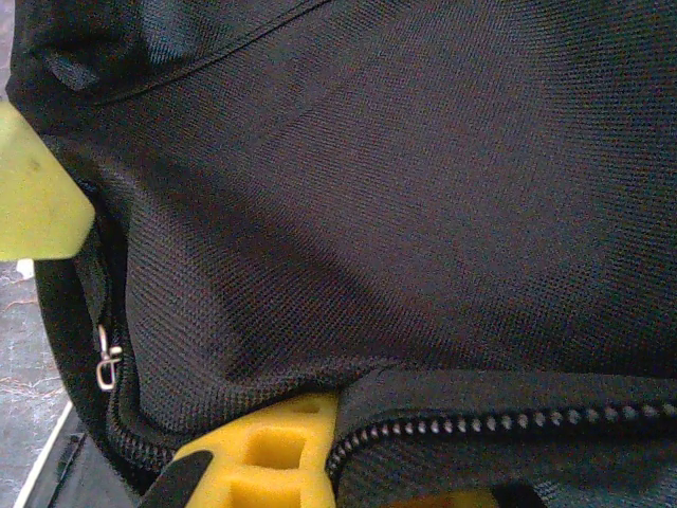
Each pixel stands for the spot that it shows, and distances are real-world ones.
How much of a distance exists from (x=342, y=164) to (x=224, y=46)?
0.078 m

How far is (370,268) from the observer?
4.95 inches

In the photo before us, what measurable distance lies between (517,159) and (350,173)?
5.6 centimetres

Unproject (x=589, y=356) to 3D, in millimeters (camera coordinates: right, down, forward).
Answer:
(65, 28, 109)

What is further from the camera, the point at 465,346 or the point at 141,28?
the point at 141,28

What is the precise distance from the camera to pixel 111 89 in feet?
0.563

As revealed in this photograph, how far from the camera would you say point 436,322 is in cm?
11.6

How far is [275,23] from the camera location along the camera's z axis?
0.171 metres

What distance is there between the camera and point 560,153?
132 mm

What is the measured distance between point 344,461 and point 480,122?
12.3 centimetres

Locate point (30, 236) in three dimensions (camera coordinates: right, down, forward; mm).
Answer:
(-72, -3, 95)

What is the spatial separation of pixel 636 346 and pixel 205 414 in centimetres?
10.8

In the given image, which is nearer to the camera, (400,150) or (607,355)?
(607,355)

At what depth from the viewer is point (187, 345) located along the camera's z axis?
0.300ft

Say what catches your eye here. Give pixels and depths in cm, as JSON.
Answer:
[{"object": "zip", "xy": [508, 423], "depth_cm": 5.8}]

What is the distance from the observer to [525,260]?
0.123 metres

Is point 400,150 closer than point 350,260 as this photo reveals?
No

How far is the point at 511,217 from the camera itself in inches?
5.10
